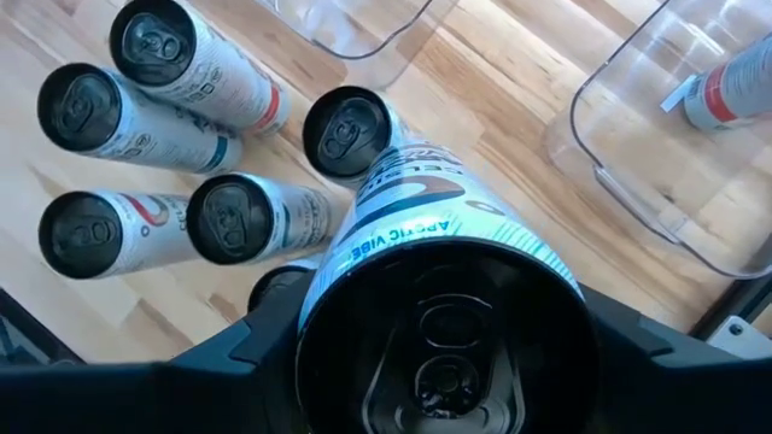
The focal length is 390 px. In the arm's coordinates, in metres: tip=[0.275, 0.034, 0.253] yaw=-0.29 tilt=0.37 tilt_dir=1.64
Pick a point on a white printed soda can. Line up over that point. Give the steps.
White printed soda can: pixel (446, 300)
Where the gripper would land: (430, 283)
Gap right in the image ≈ 0.004 m
Gap up in the image ≈ 0.004 m
Image right, in the arm's axes = (cos(yaw), sin(yaw)) = (cos(-0.29), sin(-0.29)) = (0.958, -0.286)
Image up, in the arm's axes = (-sin(yaw), cos(yaw)) = (0.286, 0.958)
Move = gap right × image right + gap up × image up = 0.004 × (0.958, -0.286) + 0.004 × (0.286, 0.958) = (0.005, 0.003) m
New position = tip + move = (0.275, 0.034) + (0.005, 0.003) = (0.280, 0.037) m
Distance to move = √(0.005² + 0.003²) = 0.006 m
Lined up before moving (within 0.02 m)? 0.006 < 0.02, so yes
